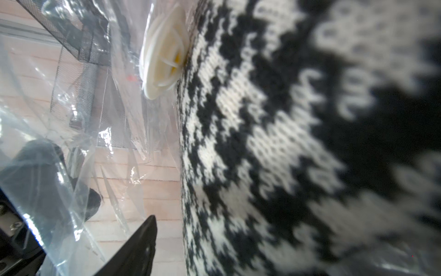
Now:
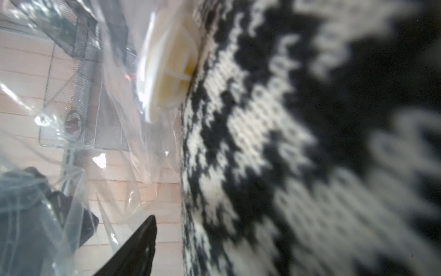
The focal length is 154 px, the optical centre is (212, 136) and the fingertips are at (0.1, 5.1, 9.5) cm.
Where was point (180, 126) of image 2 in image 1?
[179, 116]
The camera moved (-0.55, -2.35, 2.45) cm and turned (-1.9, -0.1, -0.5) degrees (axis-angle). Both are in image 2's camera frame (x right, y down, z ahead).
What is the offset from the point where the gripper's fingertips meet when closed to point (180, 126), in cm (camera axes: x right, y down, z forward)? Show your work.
Same point in image 1: (179, 116)
Lens distortion: small, but non-square pixels can throw off triangulation
Depth by eye ≈ 13.3 cm
Right of the camera = (x - centre x) · depth / focal length = (180 - 212) · 13.3 / 154 = -2.8 cm
Down from the camera = (y - centre y) · depth / focal length = (126 - 136) · 13.3 / 154 = -0.9 cm
From the fingertips = (right, down, depth) - fingertips = (-2.8, -0.9, 13.3) - (0.1, 5.1, 9.5) = (-2.9, -6.0, 3.8) cm
Between the fingers? no
